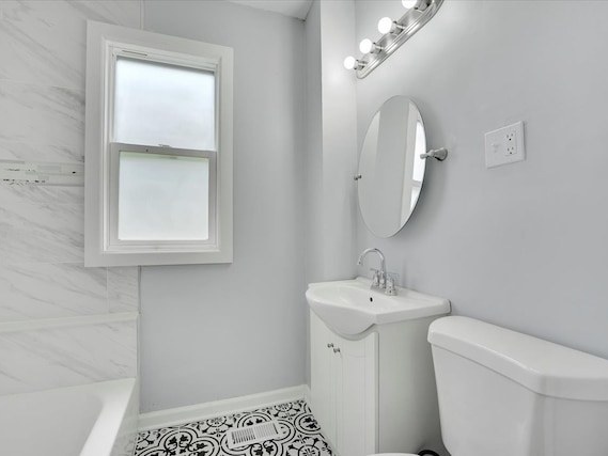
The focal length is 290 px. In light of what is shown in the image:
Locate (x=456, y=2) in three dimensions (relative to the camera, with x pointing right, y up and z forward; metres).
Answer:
(0.60, 0.89, 1.16)

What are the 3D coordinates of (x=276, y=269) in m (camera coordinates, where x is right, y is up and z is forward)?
(-0.19, -0.28, 1.96)

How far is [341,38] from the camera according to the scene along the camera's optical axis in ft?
6.02

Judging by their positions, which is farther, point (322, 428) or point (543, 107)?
point (322, 428)

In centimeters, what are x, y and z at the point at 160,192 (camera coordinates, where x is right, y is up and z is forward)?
(-87, 21, 175)

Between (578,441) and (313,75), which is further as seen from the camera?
(313,75)

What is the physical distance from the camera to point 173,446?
59.6 inches

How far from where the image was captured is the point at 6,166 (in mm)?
1454

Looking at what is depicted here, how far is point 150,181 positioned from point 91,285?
664 mm

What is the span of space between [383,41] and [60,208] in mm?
1921

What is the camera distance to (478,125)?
1069 millimetres

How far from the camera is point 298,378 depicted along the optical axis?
78.4 inches

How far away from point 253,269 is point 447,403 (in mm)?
1285

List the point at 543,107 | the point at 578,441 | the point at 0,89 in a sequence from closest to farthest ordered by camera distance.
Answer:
1. the point at 578,441
2. the point at 543,107
3. the point at 0,89

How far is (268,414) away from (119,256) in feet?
4.22

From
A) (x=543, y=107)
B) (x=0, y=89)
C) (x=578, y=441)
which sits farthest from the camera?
(x=0, y=89)

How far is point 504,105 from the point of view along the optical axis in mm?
976

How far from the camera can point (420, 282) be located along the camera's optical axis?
1.34m

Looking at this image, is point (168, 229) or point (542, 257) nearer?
point (542, 257)

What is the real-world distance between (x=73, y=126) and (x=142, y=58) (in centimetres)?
57

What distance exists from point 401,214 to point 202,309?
4.21 ft

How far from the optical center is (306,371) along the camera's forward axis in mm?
1999

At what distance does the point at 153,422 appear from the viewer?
5.43 ft
